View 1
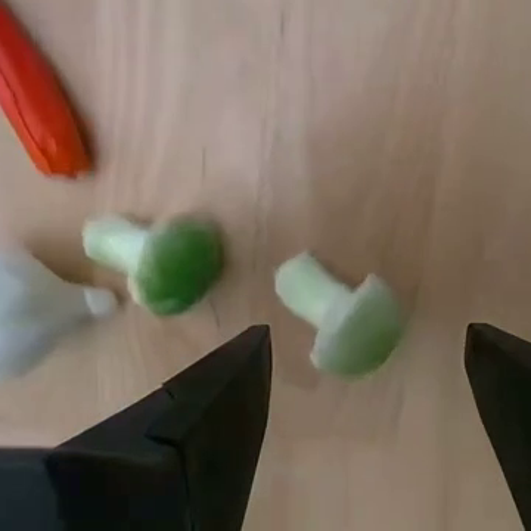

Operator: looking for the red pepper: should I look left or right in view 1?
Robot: Left.
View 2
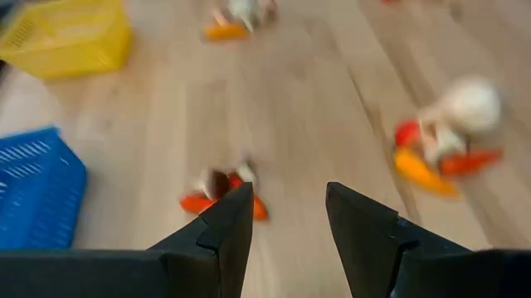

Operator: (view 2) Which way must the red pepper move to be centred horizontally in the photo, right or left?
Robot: Left.
